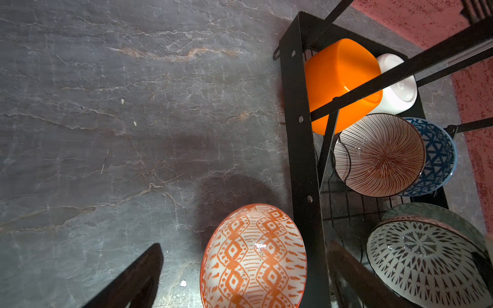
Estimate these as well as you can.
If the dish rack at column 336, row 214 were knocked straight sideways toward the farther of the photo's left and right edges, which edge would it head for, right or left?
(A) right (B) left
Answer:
B
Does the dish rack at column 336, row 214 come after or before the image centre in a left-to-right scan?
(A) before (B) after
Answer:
B
